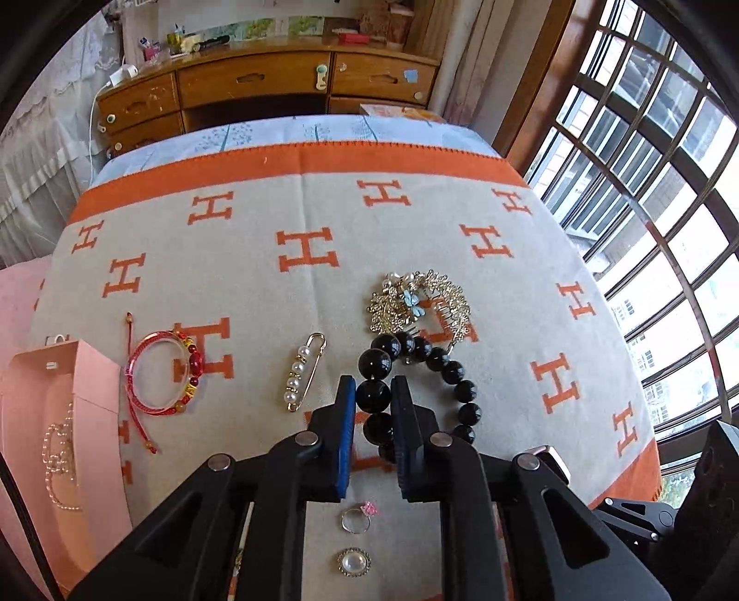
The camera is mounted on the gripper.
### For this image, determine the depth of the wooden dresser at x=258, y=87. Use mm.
623 millimetres

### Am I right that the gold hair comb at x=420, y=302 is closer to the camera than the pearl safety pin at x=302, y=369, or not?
no

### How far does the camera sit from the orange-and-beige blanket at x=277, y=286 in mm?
201 millimetres

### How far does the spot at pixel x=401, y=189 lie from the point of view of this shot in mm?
280 millimetres

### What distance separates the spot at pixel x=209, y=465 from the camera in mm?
63 millimetres

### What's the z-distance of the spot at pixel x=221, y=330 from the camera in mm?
177 millimetres

